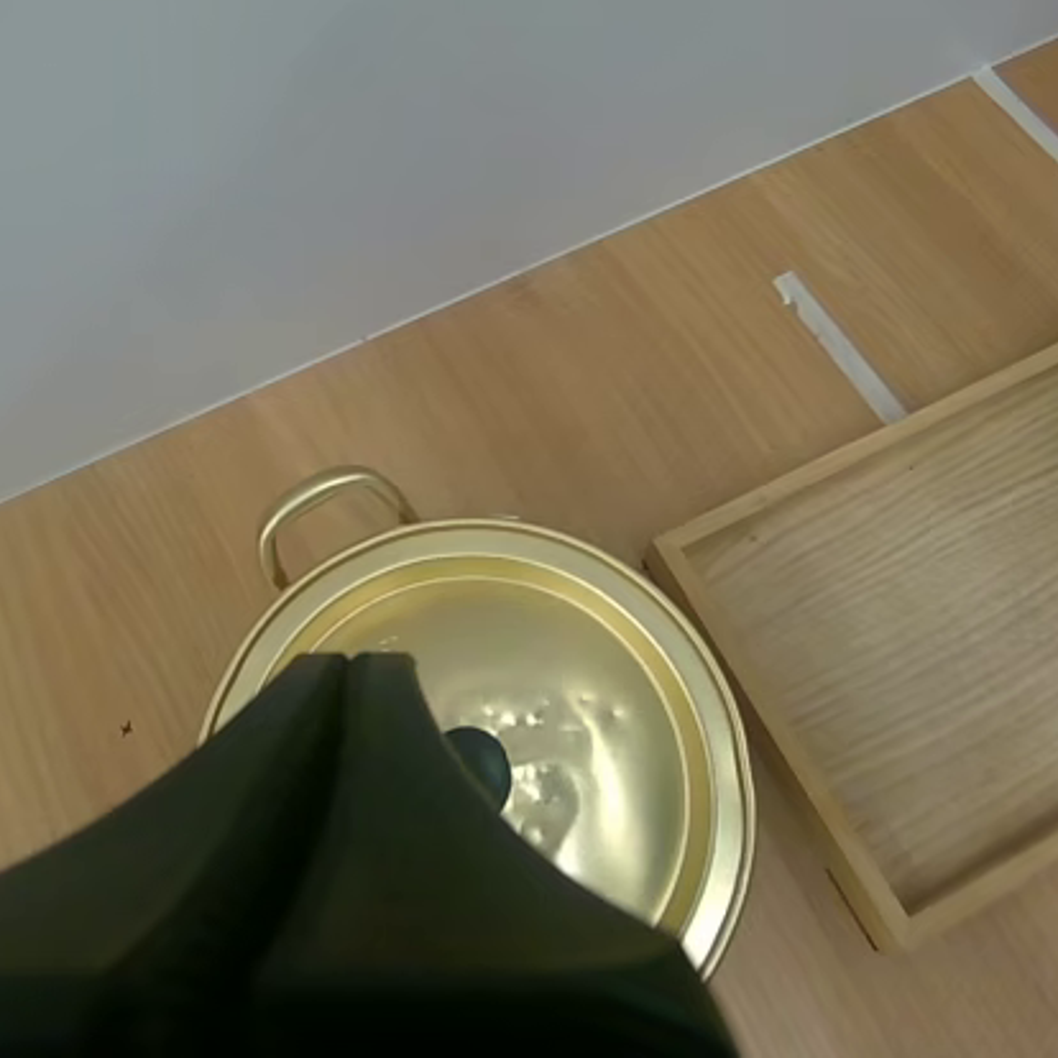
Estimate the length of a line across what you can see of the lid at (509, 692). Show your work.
Physical size ≈ 16.4 cm
Edge pixels: (276, 583), (750, 806)
Apparent size = sqrt((750 - 276)^2 + (806 - 583)^2) = 524 px
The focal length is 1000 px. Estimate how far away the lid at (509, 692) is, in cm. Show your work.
Depth = focal length * physical size / apparent size = 1000 * 16.4 / 524 = 31.3 cm
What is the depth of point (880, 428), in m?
0.427
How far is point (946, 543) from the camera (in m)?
0.394
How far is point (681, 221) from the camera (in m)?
0.480
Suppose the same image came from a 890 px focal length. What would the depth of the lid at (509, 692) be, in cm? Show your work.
Depth = focal length * physical size / apparent size = 890 * 16.4 / 524 = 27.9 cm
